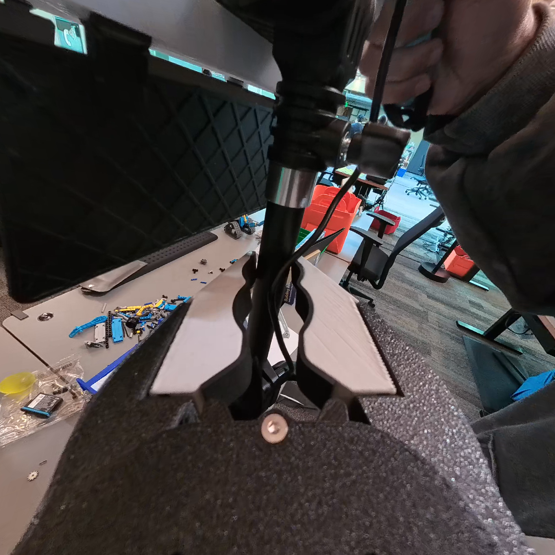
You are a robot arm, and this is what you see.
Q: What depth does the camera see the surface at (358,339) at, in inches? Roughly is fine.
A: 3 in from the camera.
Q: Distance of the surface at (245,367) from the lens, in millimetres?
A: Roughly 71 mm from the viewpoint.
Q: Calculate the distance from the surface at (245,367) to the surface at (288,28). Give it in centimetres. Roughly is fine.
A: About 10 cm, straight-line.
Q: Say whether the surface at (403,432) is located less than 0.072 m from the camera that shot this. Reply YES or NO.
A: YES.
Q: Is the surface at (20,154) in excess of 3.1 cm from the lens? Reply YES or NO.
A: YES.
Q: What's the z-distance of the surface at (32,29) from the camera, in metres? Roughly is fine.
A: Somewhere near 0.05 m.
